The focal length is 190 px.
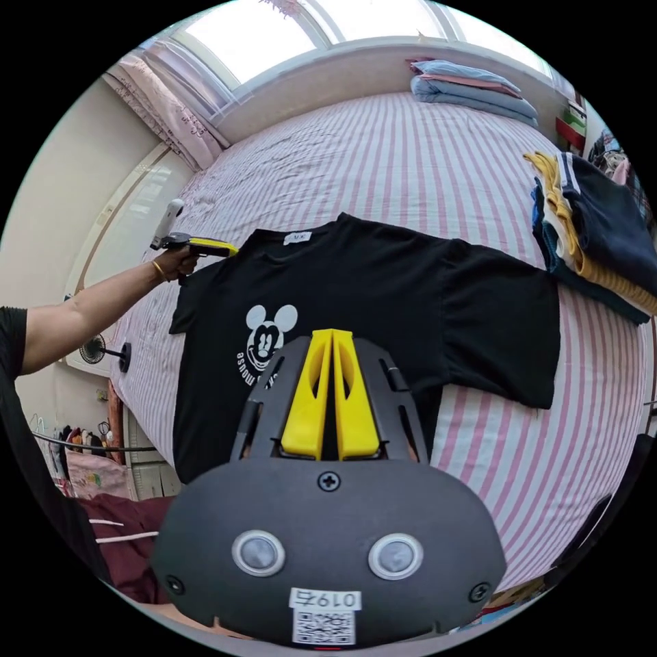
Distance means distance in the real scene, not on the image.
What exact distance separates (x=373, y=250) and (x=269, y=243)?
9.57 inches

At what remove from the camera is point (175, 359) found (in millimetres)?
463

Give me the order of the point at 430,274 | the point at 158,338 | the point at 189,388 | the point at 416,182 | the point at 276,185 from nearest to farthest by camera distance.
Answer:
the point at 430,274, the point at 416,182, the point at 189,388, the point at 276,185, the point at 158,338

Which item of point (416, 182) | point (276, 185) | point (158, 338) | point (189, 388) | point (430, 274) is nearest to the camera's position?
point (430, 274)

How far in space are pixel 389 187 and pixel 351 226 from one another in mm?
138

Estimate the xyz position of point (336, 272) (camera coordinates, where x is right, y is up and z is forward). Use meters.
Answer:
(0.011, 0.101, 0.308)

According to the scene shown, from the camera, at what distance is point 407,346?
235 mm

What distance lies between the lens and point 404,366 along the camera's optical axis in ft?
0.750

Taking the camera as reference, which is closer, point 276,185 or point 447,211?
point 447,211

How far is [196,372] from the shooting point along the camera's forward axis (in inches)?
15.21

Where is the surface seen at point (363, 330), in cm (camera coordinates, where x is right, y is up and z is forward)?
(4.7, 0.3, 26.5)

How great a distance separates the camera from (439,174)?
0.286 meters

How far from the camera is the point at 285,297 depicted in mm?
335

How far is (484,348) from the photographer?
0.625ft

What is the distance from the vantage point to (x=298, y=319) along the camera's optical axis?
1.026 ft

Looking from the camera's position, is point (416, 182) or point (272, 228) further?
point (272, 228)

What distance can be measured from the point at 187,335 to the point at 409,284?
1.723ft

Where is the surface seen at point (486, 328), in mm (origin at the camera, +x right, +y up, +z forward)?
(200, 7, 197)

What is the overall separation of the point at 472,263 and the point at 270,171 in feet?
2.374

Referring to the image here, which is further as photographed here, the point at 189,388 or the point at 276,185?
the point at 276,185

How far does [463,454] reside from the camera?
0.574ft

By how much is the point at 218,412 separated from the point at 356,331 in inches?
12.39
